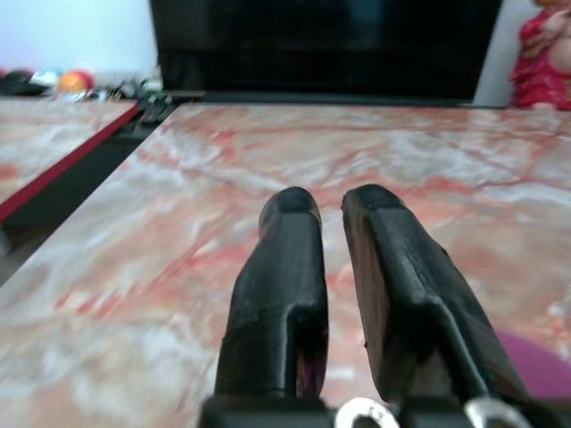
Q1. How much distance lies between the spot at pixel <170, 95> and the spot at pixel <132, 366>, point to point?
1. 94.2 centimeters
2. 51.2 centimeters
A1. 1. 94.2 centimeters

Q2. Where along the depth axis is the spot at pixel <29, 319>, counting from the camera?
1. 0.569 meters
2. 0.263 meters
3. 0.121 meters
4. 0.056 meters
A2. 2. 0.263 meters

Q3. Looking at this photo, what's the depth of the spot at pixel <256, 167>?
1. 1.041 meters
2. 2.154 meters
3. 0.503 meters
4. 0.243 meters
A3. 3. 0.503 meters

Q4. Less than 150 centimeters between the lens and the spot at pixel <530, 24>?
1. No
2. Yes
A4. 2. Yes

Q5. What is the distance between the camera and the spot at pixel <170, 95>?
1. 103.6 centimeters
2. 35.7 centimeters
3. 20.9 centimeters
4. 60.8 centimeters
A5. 1. 103.6 centimeters

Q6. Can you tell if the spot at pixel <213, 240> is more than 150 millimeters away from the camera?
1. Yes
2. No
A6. 1. Yes

